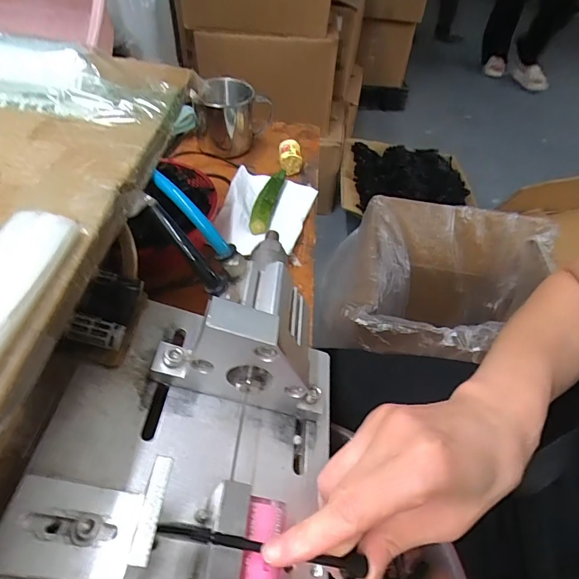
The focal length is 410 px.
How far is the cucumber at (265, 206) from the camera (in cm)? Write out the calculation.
Endpoints: (278, 171), (255, 235)
True size ~ 7.2 cm
Size in pixels = sqrt((278 - 255)**2 + (235 - 171)**2) = 68 px
Distance = focal length * true size / size in pixels = 410 * 7.2 / 68 = 43.4 cm
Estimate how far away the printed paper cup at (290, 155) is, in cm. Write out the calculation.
Endpoints: (286, 139), (293, 175)
True size ~ 4.3 cm
Size in pixels = sqrt((293 - 286)**2 + (175 - 139)**2) = 37 px
Distance = focal length * true size / size in pixels = 410 * 4.3 / 37 = 47.6 cm
